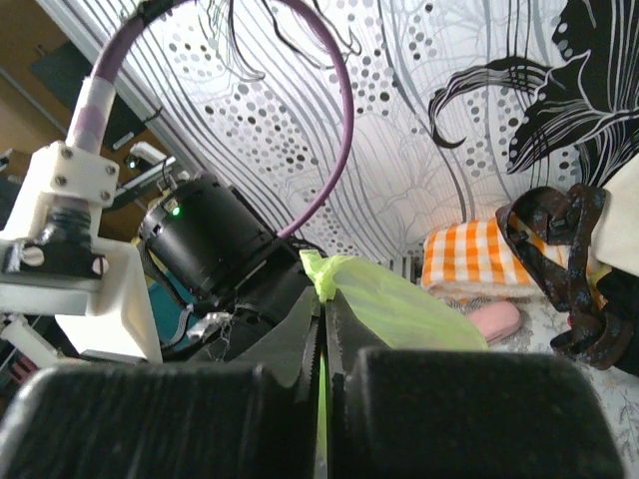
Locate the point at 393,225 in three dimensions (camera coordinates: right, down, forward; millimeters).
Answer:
(155, -43, 831)

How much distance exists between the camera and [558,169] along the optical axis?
0.67 metres

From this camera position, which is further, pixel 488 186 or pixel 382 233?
pixel 382 233

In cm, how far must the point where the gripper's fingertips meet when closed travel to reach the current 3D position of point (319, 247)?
77.3

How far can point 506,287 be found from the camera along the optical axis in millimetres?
658

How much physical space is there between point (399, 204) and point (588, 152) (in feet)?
1.08

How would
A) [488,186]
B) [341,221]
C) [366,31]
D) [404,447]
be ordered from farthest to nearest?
[341,221] > [488,186] > [366,31] > [404,447]

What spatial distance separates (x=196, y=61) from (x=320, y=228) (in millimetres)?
414

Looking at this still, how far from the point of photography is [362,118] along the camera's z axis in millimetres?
653

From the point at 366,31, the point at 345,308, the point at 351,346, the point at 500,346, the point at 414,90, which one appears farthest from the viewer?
the point at 500,346

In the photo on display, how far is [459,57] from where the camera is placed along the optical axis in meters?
0.56

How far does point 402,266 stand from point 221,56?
568 mm

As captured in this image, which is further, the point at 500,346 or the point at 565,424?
the point at 500,346

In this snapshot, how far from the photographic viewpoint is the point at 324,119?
0.66m

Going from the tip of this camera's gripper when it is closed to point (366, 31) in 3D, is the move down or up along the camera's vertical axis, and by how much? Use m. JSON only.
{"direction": "up", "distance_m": 0.323}

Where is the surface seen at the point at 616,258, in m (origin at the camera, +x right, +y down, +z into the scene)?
(0.446, 0.021, 0.578)

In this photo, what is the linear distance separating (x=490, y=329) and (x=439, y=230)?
0.23m

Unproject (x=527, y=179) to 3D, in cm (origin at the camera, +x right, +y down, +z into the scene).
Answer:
(37.2, -11.9, 69.3)

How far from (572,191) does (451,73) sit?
0.938ft

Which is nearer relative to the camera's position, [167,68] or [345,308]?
[345,308]

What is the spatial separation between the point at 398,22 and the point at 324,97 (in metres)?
0.16

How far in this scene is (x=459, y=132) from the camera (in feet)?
2.12

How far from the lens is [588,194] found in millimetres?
603

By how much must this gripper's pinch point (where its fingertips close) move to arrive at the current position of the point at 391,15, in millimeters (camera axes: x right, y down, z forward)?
(97, -334, 379)

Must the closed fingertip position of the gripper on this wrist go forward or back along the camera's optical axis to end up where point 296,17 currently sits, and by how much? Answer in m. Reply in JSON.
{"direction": "forward", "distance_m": 0.397}

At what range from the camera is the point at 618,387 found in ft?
1.76

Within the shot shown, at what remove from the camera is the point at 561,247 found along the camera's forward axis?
63.2cm
